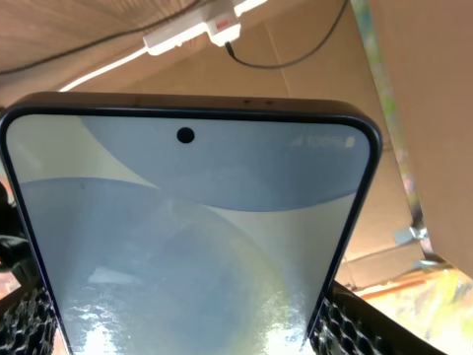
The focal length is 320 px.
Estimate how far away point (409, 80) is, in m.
0.715
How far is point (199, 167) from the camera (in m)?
0.065
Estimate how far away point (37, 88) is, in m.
0.547
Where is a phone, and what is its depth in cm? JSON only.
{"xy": [191, 193], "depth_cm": 6.9}
